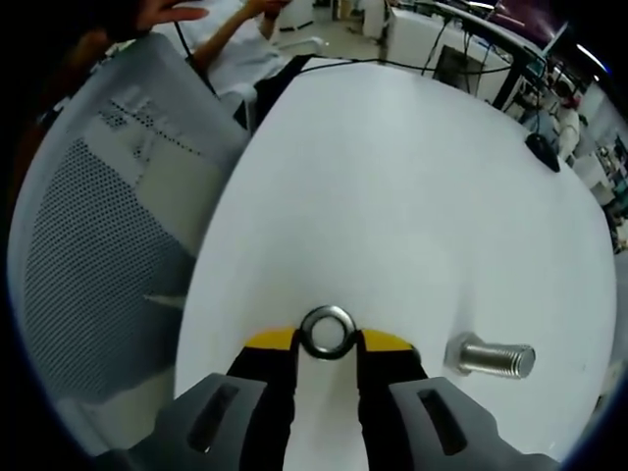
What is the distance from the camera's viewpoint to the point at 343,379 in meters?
0.110

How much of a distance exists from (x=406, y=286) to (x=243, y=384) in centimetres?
11.5

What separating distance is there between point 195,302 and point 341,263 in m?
0.112

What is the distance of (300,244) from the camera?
143 mm

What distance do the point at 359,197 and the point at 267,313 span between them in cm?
10.7

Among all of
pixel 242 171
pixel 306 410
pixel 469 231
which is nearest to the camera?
pixel 306 410

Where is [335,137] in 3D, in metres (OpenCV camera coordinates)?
(0.013, -0.097, 0.181)

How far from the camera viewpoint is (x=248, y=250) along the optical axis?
143mm

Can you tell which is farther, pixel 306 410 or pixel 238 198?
pixel 238 198

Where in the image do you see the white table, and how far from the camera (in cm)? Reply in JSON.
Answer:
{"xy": [392, 177], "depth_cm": 16.3}

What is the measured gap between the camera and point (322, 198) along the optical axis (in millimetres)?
156

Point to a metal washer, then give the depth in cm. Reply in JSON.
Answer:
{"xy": [327, 333], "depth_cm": 12.2}

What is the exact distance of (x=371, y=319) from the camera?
4.89 inches

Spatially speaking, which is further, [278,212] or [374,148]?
[374,148]

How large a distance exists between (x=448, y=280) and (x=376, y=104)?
20.6cm

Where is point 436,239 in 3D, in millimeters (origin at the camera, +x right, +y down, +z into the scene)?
(88, 0, 142)

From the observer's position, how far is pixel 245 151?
0.179 m

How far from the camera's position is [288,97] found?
212 mm

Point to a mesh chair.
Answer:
[99, 246]

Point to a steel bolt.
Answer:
(488, 358)

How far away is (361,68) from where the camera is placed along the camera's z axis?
0.247m
